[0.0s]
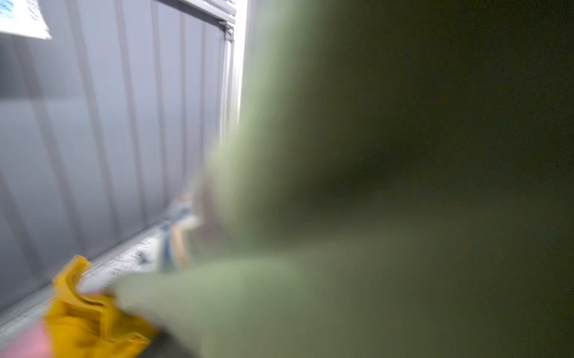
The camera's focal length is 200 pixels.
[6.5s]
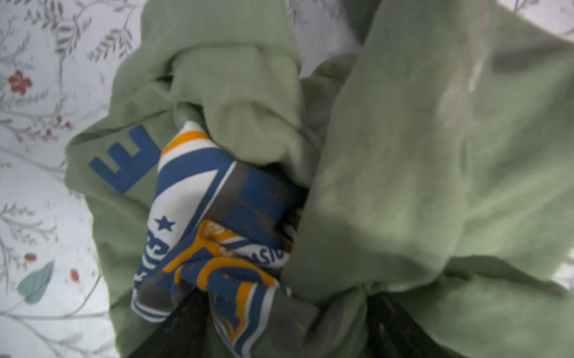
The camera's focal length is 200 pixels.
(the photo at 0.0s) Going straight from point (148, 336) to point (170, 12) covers 0.470 meters.
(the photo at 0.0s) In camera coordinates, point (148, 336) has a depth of 0.174 meters.
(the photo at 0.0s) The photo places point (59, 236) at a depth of 0.340 meters.
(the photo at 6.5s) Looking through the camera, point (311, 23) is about 0.114 meters away.
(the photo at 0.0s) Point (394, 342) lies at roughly 0.046 meters from the camera.
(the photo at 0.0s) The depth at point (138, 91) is 0.372 meters.
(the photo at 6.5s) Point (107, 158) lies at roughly 0.102 meters from the camera.
